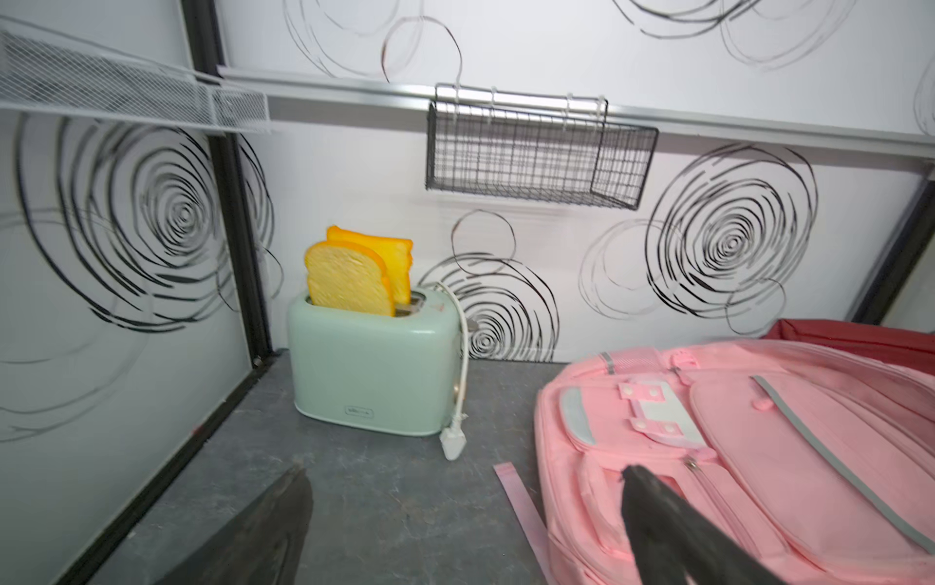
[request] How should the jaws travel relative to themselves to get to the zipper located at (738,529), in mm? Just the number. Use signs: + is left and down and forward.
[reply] [-237, +208, +103]
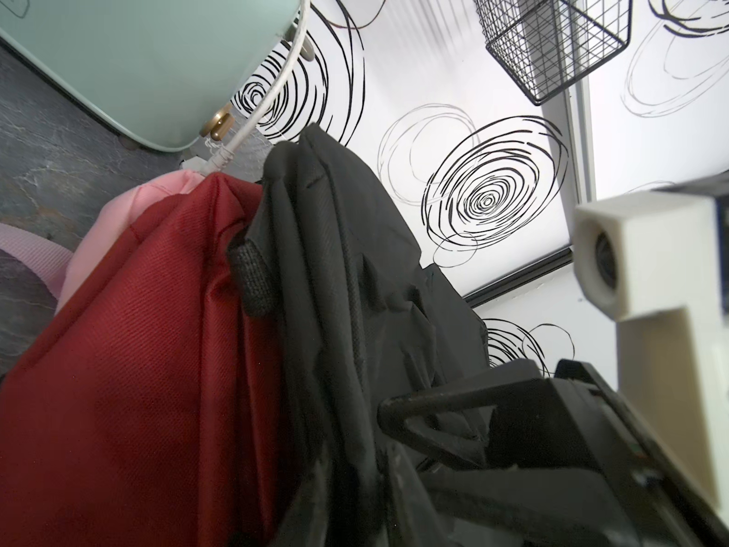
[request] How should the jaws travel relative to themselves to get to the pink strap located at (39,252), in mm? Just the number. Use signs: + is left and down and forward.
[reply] [+170, -26, +90]
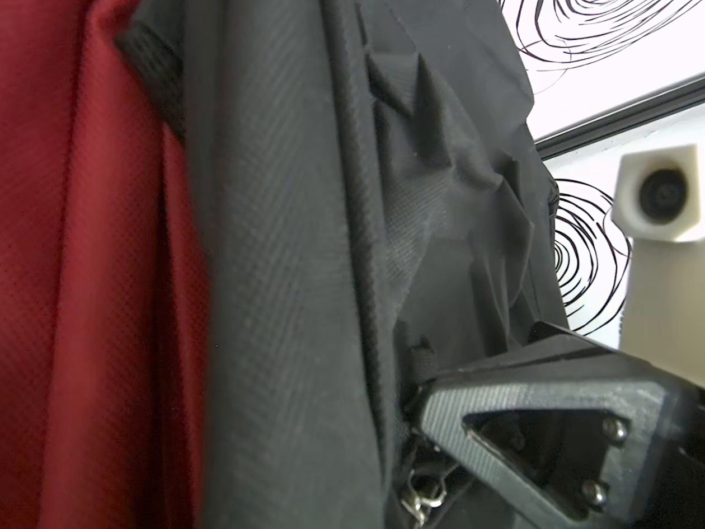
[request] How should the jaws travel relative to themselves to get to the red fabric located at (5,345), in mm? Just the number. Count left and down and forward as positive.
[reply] [+54, -47, -15]
